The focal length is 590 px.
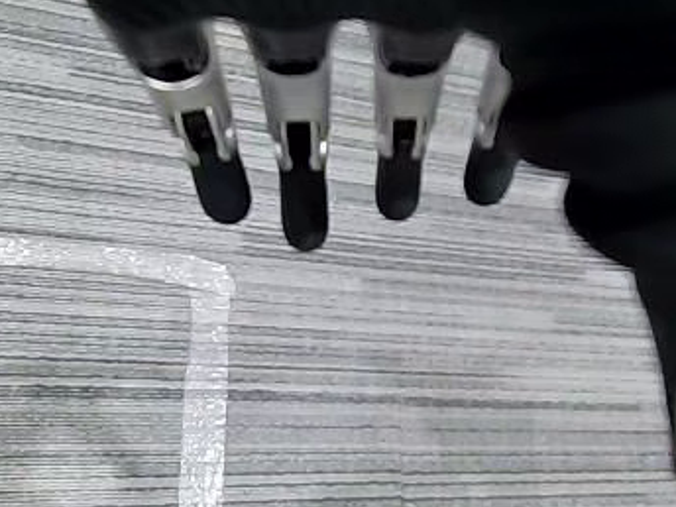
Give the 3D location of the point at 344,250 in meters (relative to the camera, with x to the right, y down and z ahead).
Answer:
(0.009, -0.003, 0.669)

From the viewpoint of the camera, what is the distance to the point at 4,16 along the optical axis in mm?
649

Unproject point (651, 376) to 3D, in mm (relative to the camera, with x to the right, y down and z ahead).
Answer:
(399, 154, 729)

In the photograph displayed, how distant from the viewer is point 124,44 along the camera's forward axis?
0.104 metres

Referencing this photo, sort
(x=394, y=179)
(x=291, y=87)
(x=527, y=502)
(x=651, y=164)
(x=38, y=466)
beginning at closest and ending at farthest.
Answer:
(x=651, y=164) < (x=291, y=87) < (x=394, y=179) < (x=38, y=466) < (x=527, y=502)

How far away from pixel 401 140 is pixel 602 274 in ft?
2.232

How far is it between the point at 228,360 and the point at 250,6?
550 millimetres

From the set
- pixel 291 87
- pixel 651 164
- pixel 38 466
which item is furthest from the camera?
pixel 38 466

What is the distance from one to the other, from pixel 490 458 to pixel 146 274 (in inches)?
16.46

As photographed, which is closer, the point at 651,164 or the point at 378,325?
the point at 651,164

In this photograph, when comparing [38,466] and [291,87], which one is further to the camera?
[38,466]

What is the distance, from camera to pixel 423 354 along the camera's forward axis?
25.79 inches

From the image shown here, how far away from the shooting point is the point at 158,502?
54.3 cm

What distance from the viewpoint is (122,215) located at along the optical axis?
61.9 cm

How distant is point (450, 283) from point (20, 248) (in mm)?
448

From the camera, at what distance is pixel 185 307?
60.5 centimetres

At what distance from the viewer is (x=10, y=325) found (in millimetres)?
562

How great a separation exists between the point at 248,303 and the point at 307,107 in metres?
0.489

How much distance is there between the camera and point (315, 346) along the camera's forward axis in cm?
62.6

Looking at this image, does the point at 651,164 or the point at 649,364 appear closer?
the point at 651,164

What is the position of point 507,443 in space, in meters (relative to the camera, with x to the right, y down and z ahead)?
(0.195, 0.214, 0.648)

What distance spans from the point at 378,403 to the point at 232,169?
50.1cm

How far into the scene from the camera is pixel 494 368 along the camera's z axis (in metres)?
0.672
